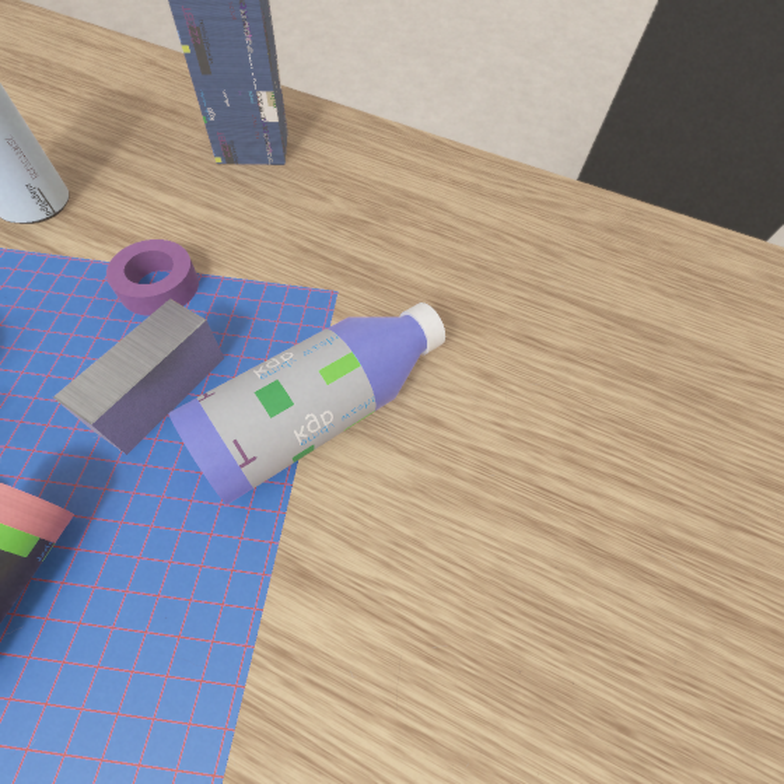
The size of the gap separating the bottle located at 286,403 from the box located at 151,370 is 0.9 inches.
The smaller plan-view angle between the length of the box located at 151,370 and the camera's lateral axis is 58 degrees.
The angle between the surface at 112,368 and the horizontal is 0 degrees.
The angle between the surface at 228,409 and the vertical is 89 degrees.
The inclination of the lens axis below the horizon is 60 degrees.
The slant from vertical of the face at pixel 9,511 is 57 degrees.
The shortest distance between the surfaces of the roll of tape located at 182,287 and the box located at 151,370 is 1.2 inches.
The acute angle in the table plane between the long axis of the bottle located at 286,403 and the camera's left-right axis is 37 degrees.
